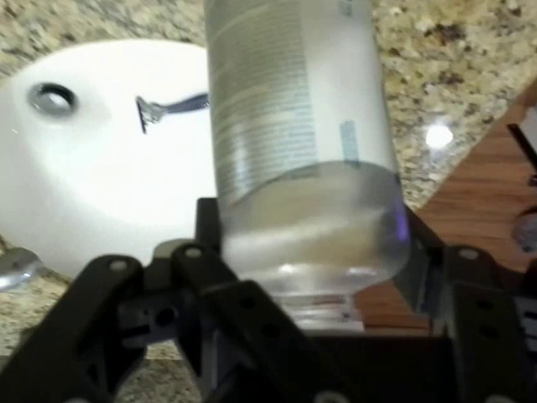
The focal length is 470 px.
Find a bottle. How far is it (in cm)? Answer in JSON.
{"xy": [315, 229], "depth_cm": 12.3}
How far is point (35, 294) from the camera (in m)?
0.598
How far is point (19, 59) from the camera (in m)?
0.310
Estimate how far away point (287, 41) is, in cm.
13.8
